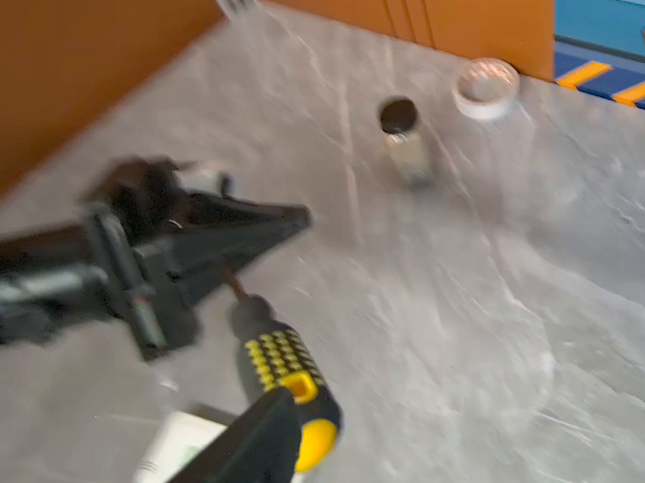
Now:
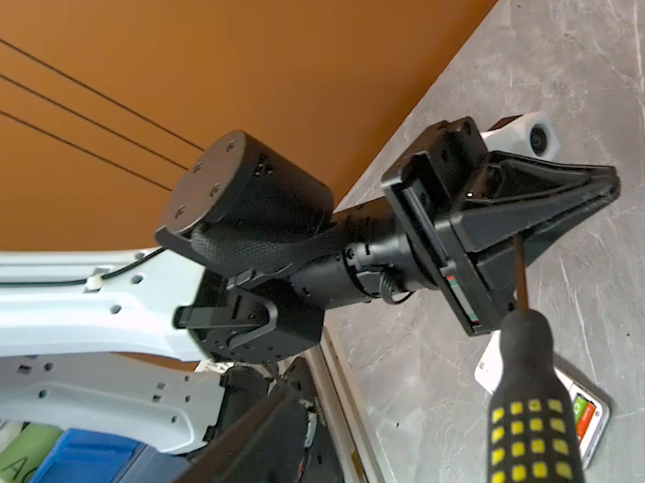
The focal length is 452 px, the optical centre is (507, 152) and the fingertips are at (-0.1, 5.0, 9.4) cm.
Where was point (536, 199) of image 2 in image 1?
[240, 225]
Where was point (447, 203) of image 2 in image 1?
[145, 229]
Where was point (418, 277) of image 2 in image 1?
[91, 308]
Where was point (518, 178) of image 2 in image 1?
[219, 211]
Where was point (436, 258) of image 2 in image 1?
[124, 283]
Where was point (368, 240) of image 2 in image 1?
[21, 277]
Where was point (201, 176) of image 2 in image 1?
out of view
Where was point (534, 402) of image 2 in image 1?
[277, 332]
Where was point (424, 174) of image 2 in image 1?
[125, 202]
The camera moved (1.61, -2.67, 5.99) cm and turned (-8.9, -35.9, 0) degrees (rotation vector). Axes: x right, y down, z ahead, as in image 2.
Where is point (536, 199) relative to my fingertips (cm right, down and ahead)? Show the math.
Match in image 1: (240, 225)
Lens distortion: small
With the camera's turn undone = (240, 225) rotated by (8.9, 35.9, 0) degrees = (551, 147)
Parallax in y = 147 - 199 = -52 px
Pixels from centre = 147 - 152 = -5 px
Depth = (focal length × move down - pixels from centre × move ahead) / parallax = (452 × (-2.67) - (-5) × 5.99) / (-52) = (-1206.84 - (-29.95)) / (-52) = -1176.89 / (-52) = 22.6 cm
Right of the camera ≈ 1.4 cm
Down from the camera ≈ 2.2 cm
Offset = (right, down, depth) - fingertips = (1.4, 2.2, 22.6) - (-0.1, 5.0, 9.4) = (1.5, -2.8, 13.2) cm
Between the fingers? no
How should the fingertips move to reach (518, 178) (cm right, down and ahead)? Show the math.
Match in image 1: (219, 211)
Lens distortion: small
With the camera's turn undone = (219, 211) rotated by (8.9, 35.9, 0) degrees = (535, 135)
Parallax in y = 135 - 178 = -43 px
Pixels from centre = 135 - 152 = -17 px
Depth = (focal length × move down - pixels from centre × move ahead) / parallax = (452 × (-2.67) - (-17) × 5.99) / (-43) = (-1206.84 - (-101.83)) / (-43) = -1105.01 / (-43) = 25.7 cm
Right of the camera = (x - centre x) × depth / focal length = (518 - 507) × 25.7 / 452 = 0.6 cm
Down from the camera = (y - centre y) × depth / focal length = (178 - 152) × 25.7 / 452 = 1.5 cm
Offset = (right, down, depth) - fingertips = (0.6, 1.5, 25.7) - (-0.1, 5.0, 9.4) = (0.7, -3.5, 16.3) cm
Between the fingers? no
